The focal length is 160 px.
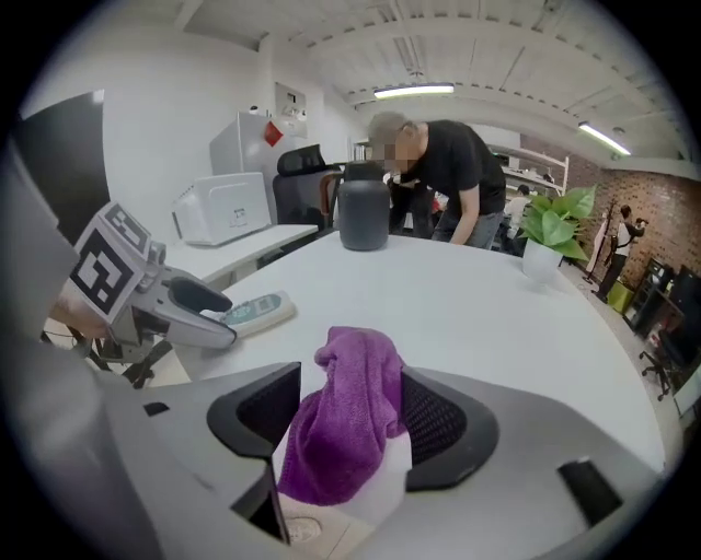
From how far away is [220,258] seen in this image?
409 mm

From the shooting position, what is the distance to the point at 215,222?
471 millimetres

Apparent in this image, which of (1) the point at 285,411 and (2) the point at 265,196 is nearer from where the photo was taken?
(1) the point at 285,411

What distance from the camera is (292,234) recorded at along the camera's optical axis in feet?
1.900

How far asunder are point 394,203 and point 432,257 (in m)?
1.470

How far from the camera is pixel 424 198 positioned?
1.427 m

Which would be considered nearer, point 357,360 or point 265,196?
point 357,360

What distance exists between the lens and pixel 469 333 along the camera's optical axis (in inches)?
6.94

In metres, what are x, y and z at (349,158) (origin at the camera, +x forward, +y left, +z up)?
(2.684, 0.040, 2.334)

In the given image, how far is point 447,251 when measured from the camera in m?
0.418

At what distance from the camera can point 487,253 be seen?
406 millimetres

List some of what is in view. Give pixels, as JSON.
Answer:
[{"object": "crumpled purple microfibre cloth", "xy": [344, 428]}]

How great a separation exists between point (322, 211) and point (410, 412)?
0.450m

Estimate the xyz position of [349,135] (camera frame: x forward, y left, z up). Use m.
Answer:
(2.489, 0.040, 2.747)

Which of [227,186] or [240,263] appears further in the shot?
[227,186]

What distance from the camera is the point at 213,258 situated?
415mm

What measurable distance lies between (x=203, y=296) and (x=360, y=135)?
404.5cm

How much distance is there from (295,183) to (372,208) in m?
0.889
